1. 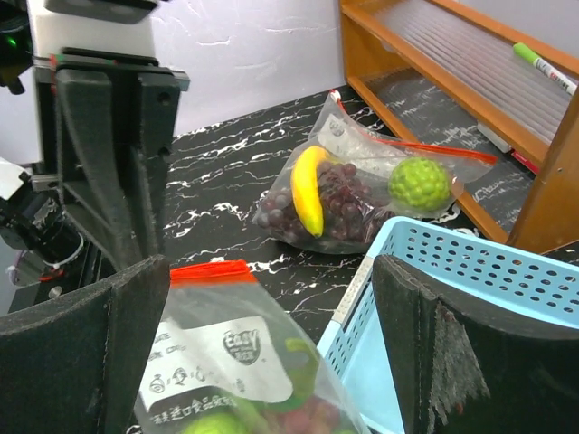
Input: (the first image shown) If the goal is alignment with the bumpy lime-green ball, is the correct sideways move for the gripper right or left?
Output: Right.
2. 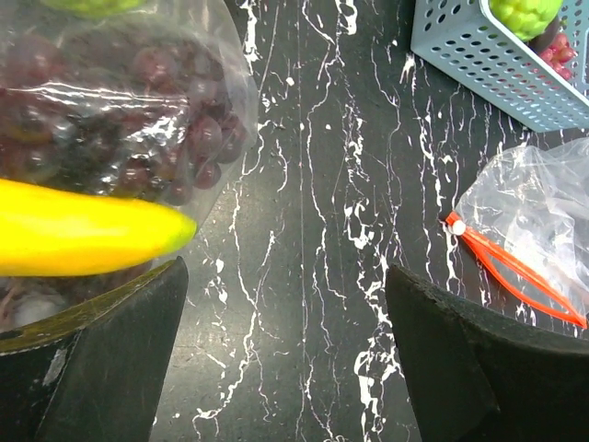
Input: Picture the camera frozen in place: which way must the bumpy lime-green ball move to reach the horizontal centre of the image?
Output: Left.
